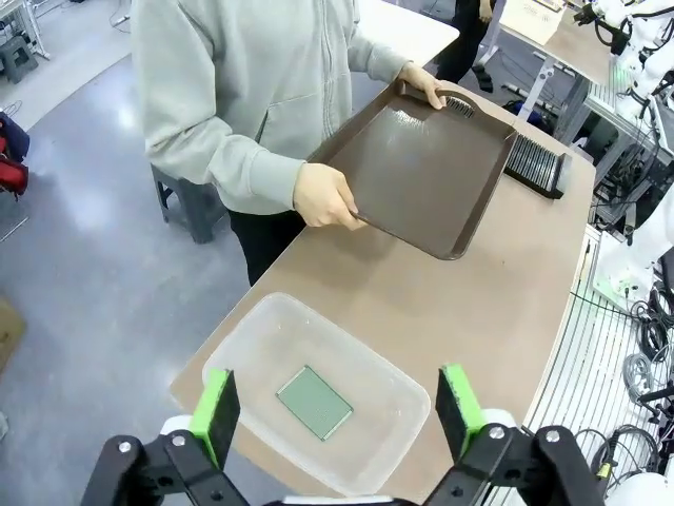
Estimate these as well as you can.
Operator: What's the physical length of the PCB at (314,401)?
Robot: 11.7 centimetres, roughly.
